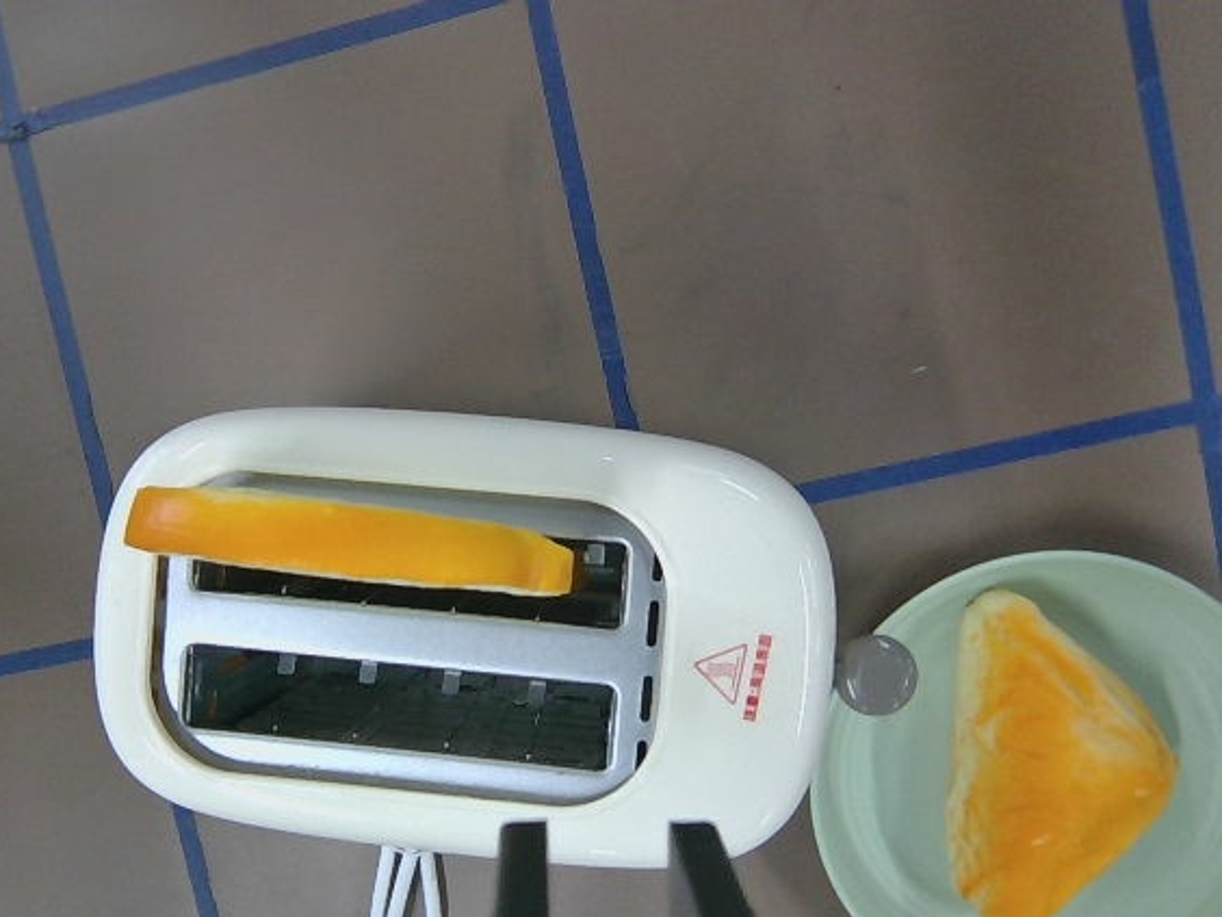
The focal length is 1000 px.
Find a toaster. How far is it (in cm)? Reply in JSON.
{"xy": [410, 716], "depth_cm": 32.9}
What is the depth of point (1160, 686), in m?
0.431
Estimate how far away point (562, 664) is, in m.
0.293
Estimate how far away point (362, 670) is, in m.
0.342
